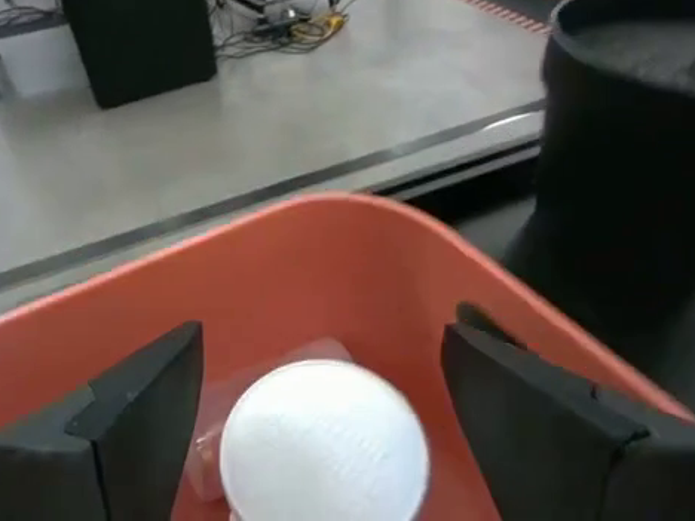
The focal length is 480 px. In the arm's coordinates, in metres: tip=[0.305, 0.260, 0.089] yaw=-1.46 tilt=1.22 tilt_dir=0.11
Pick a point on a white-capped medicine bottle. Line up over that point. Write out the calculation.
White-capped medicine bottle: pixel (321, 441)
Spot straight below the gripper: (324, 371)
Offset right in the picture ~ -0.002 m
Offset up in the picture ~ -0.017 m
Picture right, in the arm's axes = (cos(yaw), sin(yaw)) = (cos(-1.46), sin(-1.46)) = (0.111, -0.994)
Picture up, in the arm's axes = (-sin(yaw), cos(yaw)) = (0.994, 0.111)
Move = offset right * picture right + offset up * picture up = -0.002 * (0.111, -0.994) + (-0.017) * (0.994, 0.111) = (-0.017, 0.000) m
New position = tip + move = (0.305, 0.260) + (-0.017, 0.000) = (0.288, 0.260) m
Distance to move = sqrt((-0.017)**2 + 0.000**2) = 0.017 m
Lined up before the move (within 0.02 m)? 0.017 < 0.02, so yes
